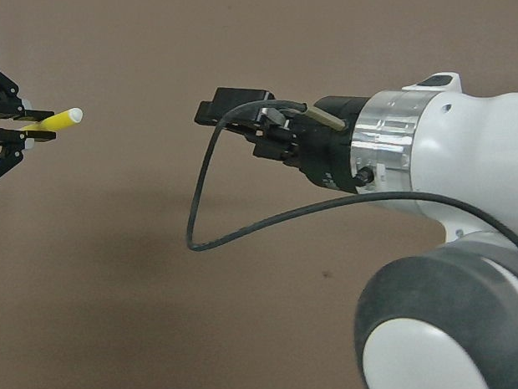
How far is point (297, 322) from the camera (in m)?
0.84
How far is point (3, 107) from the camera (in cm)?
55.9
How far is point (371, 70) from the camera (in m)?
0.89
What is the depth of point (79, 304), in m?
0.84
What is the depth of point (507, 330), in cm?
26.9
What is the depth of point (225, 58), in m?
0.90
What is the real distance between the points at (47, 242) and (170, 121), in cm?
25.5
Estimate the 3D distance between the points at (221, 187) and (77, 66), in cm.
29.3
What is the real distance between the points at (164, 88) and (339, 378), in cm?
49.9
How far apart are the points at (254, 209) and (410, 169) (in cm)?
50.5
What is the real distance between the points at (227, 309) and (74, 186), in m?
0.29
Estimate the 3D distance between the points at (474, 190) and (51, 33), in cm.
71.8
